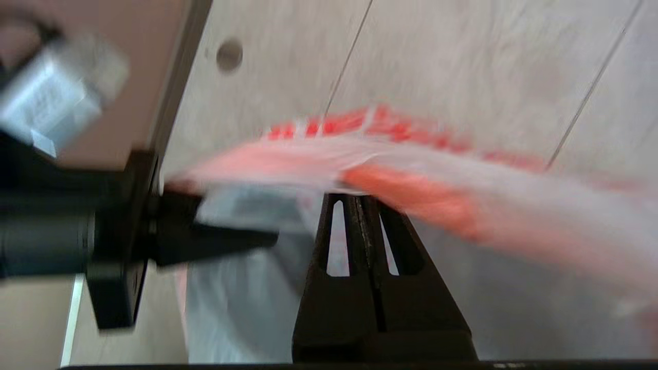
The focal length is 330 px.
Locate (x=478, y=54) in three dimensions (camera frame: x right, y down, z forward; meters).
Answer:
(0.185, -0.166, 0.411)

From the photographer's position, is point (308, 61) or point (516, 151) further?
point (308, 61)

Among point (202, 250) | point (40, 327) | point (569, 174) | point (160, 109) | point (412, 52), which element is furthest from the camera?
point (40, 327)

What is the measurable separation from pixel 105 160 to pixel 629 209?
2.514 ft

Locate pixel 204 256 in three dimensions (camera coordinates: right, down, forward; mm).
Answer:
(-78, 43, 204)

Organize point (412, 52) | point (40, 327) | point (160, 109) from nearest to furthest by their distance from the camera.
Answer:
point (412, 52) → point (160, 109) → point (40, 327)

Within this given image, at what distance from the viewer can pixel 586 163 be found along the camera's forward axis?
360mm

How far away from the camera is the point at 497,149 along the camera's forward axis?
0.400m

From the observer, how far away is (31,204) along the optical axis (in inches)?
6.77

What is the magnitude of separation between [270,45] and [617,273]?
0.559 metres

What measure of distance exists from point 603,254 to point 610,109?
0.515 feet

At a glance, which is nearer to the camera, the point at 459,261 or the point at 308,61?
the point at 459,261

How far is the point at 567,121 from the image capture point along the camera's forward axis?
36.8cm

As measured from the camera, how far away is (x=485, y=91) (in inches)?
16.01

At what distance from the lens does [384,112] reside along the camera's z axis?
0.465 metres

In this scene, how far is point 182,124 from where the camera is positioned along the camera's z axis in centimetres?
64.0

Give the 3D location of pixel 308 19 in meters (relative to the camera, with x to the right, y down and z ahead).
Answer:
(-0.036, -0.261, 0.516)

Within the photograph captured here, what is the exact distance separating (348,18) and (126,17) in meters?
0.342

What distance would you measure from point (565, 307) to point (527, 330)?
51 mm

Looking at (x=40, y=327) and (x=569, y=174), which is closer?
(x=569, y=174)

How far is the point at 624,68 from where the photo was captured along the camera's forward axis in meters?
0.348

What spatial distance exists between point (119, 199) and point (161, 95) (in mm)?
498

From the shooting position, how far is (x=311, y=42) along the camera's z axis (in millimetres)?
514
